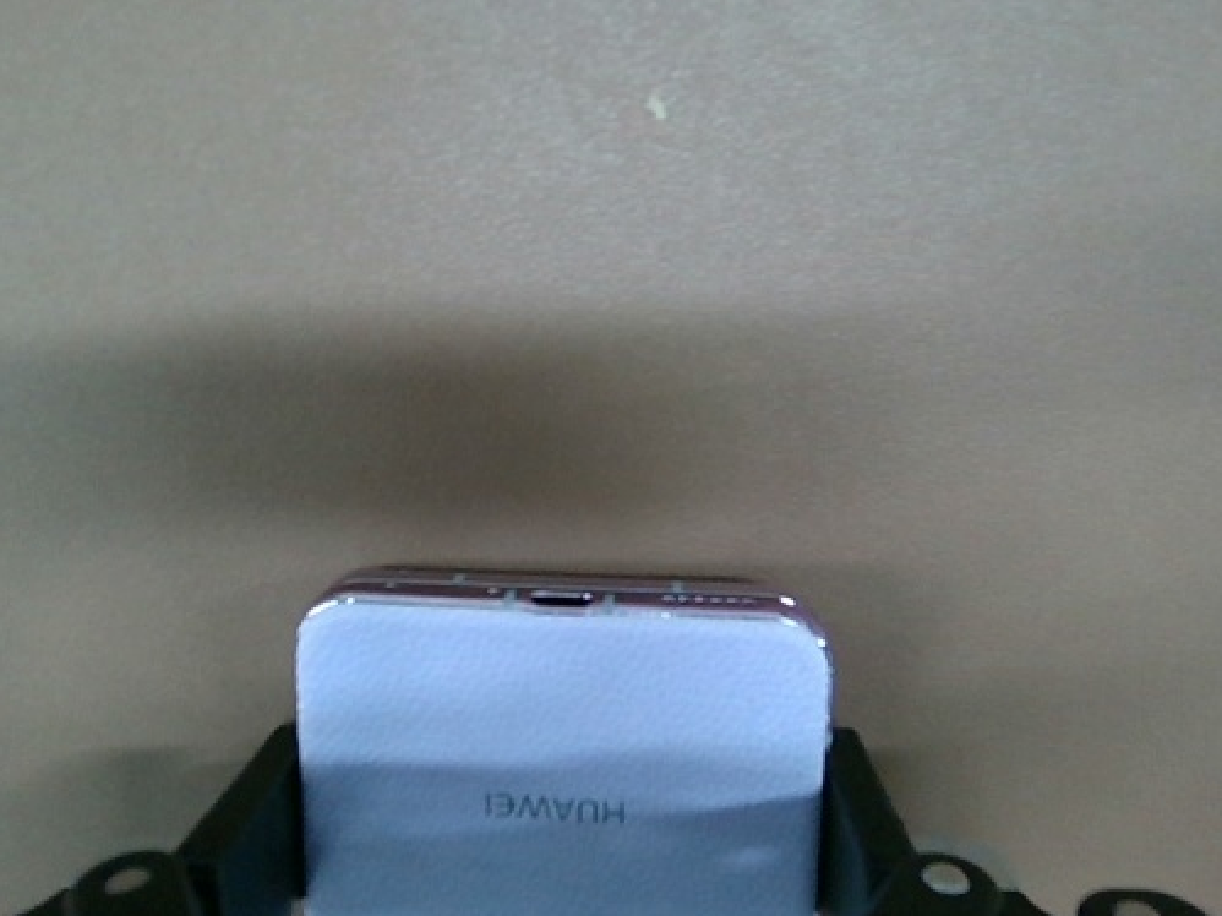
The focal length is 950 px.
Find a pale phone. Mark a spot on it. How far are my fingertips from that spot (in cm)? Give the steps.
Where the fingertips would meet: at (565, 761), depth ≈ 16.4 cm
Pale phone: at (564, 770), depth ≈ 13.0 cm
Forward = object depth - fingertip depth = 13.0 - 16.4 = -3.4 cm
Right of the fingertips ≈ 0.2 cm
Down from the fingertips ≈ -1.2 cm
Straight-line distance = sqrt(forward^2 + right^2 + down^2) = sqrt((-3.4)^2 + 0.2^2 + (-1.2)^2) = 3.6 cm
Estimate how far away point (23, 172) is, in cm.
12.7
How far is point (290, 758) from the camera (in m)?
0.138
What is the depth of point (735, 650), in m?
0.127
